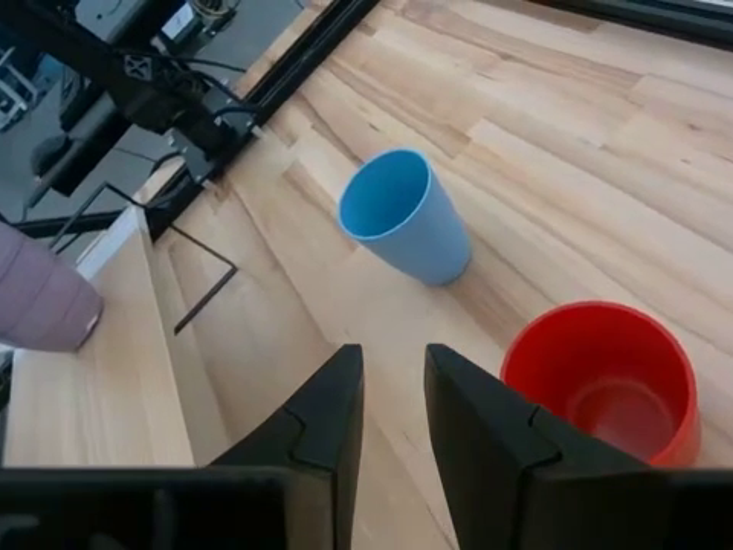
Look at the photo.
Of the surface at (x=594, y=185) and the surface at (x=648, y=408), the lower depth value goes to the surface at (x=648, y=408).
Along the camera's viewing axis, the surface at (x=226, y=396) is 19.8 inches out.
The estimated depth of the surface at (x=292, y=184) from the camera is 24.3 inches.
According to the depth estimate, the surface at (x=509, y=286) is 15.1 inches from the camera.
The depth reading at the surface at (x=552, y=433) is 2.7 inches.
